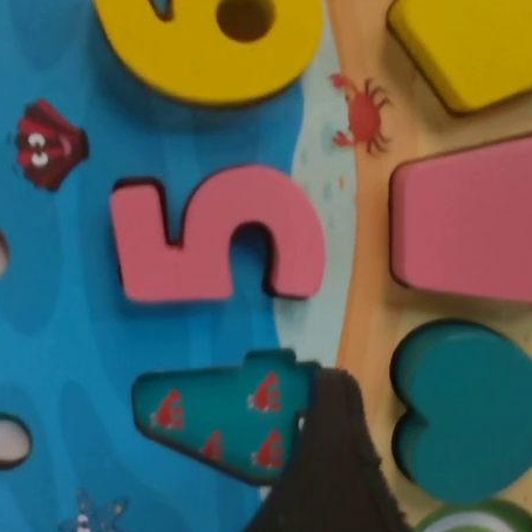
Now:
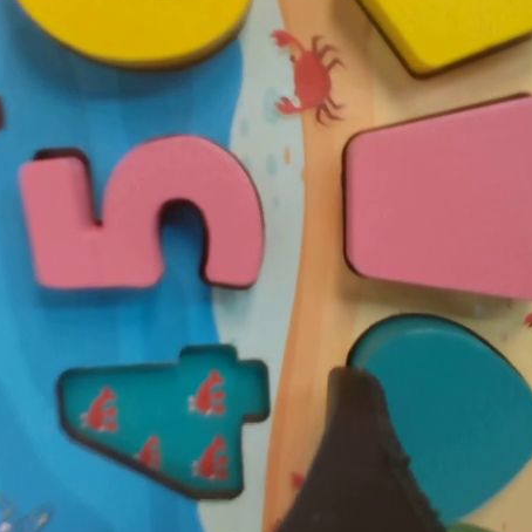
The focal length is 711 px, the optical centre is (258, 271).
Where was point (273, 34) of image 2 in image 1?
[331, 76]
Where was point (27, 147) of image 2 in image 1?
[109, 175]
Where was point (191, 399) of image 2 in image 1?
[250, 398]
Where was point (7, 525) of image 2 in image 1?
[84, 517]
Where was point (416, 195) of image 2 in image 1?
[457, 217]
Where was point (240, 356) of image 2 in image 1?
[298, 359]
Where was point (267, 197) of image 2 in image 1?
[323, 219]
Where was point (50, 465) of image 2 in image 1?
[125, 461]
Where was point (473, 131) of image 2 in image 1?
[507, 163]
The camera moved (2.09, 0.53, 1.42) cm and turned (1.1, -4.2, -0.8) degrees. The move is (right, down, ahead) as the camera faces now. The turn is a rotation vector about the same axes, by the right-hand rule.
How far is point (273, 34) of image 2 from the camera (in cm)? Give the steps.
In image 1: (331, 76)
Lens distortion: small
Without the rotation = (331, 76) rotated by (-1.1, 4.2, 0.8) degrees = (386, 90)
Disparity in x = 386 − 273 = 113 px
Pixels from centre = 386 − 258 = 128 px
Depth = (focal length × move right − pixels from centre × move ahead) ÷ disparity = (711 × 2.09 − 128 × 1.42) ÷ 113 = (1485.99 − 181.76) ÷ 113 = 1304.23 ÷ 113 = 11.5 cm
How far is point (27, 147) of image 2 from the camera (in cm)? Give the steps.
In image 1: (109, 175)
Lens distortion: small
Without the rotation = (109, 175) rotated by (-1.1, 4.2, 0.8) degrees = (164, 188)
Disparity in x = 164 − 27 = 137 px
Pixels from centre = 164 − 258 = -94 px
Depth = (focal length × move right − pixels from centre × move ahead) ÷ disparity = (711 × 2.09 − (-94) × 1.42) ÷ 137 = (1485.99 − (-133.48)) ÷ 137 = 1619.47 ÷ 137 = 11.8 cm
